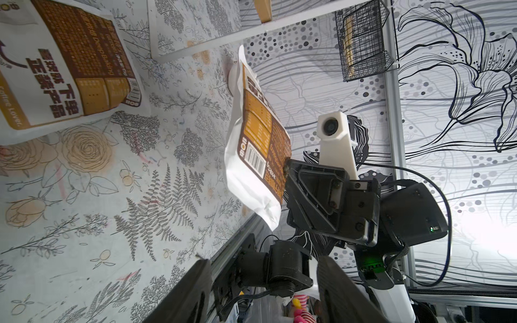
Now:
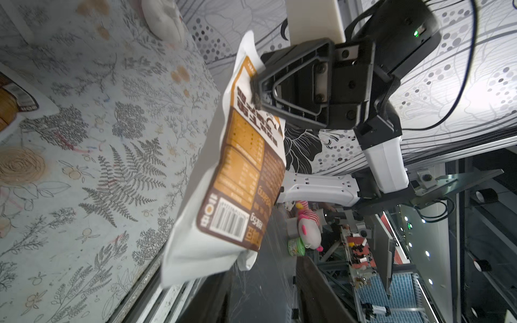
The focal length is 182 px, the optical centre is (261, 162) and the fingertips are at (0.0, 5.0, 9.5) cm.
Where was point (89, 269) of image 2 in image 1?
[81, 313]
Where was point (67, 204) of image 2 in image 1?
[105, 211]
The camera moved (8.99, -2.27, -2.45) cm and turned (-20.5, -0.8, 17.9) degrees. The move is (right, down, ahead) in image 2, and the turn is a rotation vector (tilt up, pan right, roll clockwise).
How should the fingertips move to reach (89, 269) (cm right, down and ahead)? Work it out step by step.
In image 1: (81, 313)
Lens distortion: small
With the camera's turn undone = (81, 313) rotated by (20.5, 0.8, -17.9) degrees = (158, 259)
Shift in x = 158 - 89 = 69 px
Pixels from centre = 158 - 261 = -103 px
Depth = (focal length * move right - pixels from centre * move ahead) / shift = (182 * 8.99 - (-103) * (-2.45)) / 69 = (1636.18 - 252.35) / 69 = 1383.83 / 69 = 20.1 cm
Right of the camera: about -19.0 cm
Down from the camera: about 11.1 cm
Offset = (right, down, depth) - fingertips = (-19.0, 11.1, 20.1) - (0.0, 5.0, 9.5) = (-19.0, 6.1, 10.6) cm
Would the fingertips close on that exact spot? no
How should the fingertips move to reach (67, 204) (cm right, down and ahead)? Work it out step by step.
In image 1: (105, 211)
Lens distortion: small
With the camera's turn undone = (105, 211) rotated by (20.5, 0.8, -17.9) degrees = (131, 187)
Shift in x = 131 - 67 = 64 px
Pixels from centre = 131 - 261 = -130 px
Depth = (focal length * move right - pixels from centre * move ahead) / shift = (182 * 8.99 - (-130) * (-2.45)) / 64 = (1636.18 - 318.5) / 64 = 1317.68 / 64 = 20.6 cm
Right of the camera: about -22.0 cm
Down from the camera: about 4.5 cm
Offset = (right, down, depth) - fingertips = (-22.0, 4.5, 20.6) - (0.0, 5.0, 9.5) = (-22.0, -0.5, 11.1) cm
Would the fingertips close on that exact spot? no
